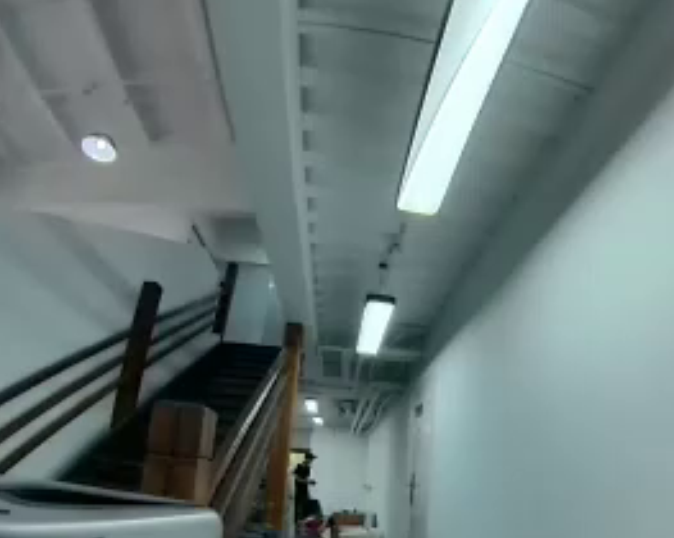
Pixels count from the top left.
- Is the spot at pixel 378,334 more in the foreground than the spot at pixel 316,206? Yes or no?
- No.
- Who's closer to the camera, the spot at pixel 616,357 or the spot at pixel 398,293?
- The spot at pixel 616,357.
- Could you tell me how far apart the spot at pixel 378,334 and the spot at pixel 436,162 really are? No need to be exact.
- Approximately 195 cm.
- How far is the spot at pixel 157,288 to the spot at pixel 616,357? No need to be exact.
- Approximately 377 cm.
